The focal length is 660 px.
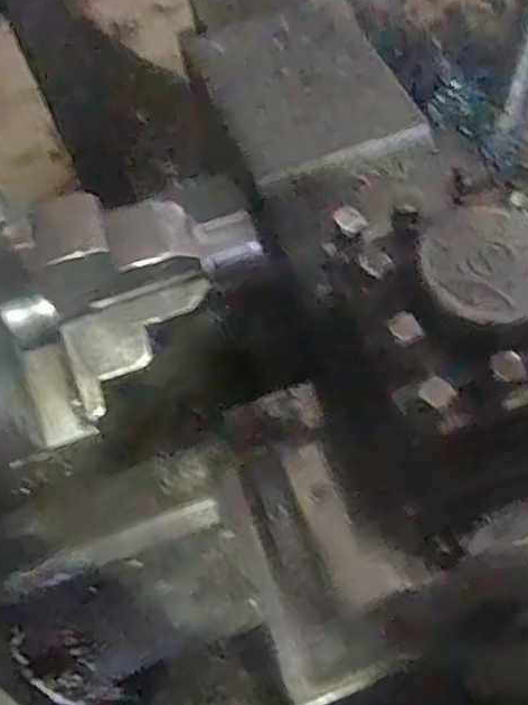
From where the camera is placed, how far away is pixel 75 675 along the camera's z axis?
59.9 centimetres

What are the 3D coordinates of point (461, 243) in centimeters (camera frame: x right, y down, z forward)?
(11.8, -6.5, 38.4)

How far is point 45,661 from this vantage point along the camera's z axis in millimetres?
592

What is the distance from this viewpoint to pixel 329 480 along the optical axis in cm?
54.0

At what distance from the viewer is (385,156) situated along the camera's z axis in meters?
0.631

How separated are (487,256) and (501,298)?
0.029 metres

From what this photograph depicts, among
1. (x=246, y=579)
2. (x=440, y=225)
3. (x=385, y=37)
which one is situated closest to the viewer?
(x=440, y=225)

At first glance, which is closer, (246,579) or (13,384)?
(13,384)

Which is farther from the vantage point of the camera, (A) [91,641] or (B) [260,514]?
(A) [91,641]

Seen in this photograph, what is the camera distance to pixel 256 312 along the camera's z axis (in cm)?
74.3

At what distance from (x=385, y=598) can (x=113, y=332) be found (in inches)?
11.23

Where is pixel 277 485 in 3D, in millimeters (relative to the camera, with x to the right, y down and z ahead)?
(13, 110, 554)

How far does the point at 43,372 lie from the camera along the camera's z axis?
1.556 ft

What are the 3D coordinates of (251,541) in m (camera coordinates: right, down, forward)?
(-0.010, 0.153, 0.543)

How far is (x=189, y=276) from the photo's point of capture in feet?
1.546

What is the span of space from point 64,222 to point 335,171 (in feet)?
0.938

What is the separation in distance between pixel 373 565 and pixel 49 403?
0.273 metres

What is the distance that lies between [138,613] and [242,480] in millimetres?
178

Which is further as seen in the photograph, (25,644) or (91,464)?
(91,464)

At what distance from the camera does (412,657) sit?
1.588 feet

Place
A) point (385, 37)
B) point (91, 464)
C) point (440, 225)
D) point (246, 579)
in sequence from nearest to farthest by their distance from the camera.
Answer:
1. point (440, 225)
2. point (246, 579)
3. point (91, 464)
4. point (385, 37)

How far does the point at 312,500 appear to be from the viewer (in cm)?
54.0

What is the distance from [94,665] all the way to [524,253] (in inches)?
19.98
